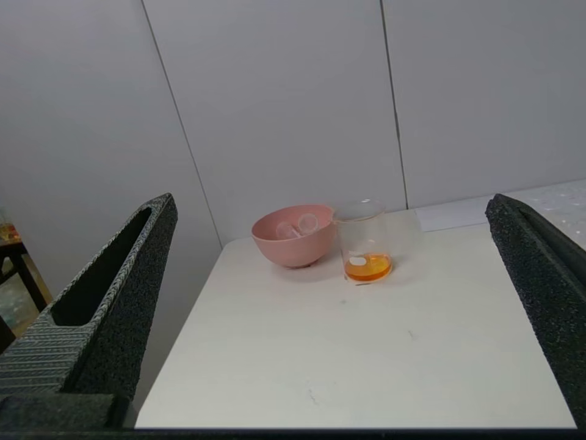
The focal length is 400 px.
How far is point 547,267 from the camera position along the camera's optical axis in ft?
0.29

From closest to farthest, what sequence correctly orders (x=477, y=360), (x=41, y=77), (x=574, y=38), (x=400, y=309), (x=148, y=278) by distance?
1. (x=148, y=278)
2. (x=477, y=360)
3. (x=400, y=309)
4. (x=574, y=38)
5. (x=41, y=77)

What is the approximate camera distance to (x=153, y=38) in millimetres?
688

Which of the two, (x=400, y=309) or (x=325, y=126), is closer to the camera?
(x=400, y=309)

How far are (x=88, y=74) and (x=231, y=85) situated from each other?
261mm

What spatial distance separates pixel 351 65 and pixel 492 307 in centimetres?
45.9

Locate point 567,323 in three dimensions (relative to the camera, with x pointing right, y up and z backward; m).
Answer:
(0.058, -0.022, -0.081)

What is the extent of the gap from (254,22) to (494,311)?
0.58m

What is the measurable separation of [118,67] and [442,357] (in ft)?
2.29

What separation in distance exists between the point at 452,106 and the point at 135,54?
22.65 inches

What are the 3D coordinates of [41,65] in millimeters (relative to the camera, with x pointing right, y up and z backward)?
(-457, 281, -717)

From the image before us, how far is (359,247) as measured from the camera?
1.898ft

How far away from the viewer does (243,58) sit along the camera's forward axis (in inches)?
27.50

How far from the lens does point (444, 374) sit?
0.41 metres

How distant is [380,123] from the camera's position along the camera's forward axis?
72.9cm

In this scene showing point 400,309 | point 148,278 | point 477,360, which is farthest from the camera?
point 400,309

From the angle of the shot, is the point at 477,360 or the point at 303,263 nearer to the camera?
the point at 477,360

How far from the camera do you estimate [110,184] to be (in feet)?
2.65

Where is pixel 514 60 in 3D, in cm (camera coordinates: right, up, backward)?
(38.2, 27.5, -66.2)

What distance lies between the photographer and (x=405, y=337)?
1.525 ft

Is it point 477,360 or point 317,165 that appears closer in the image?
point 477,360

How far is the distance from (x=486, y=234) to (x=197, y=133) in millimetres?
546

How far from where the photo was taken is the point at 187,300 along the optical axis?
0.93m
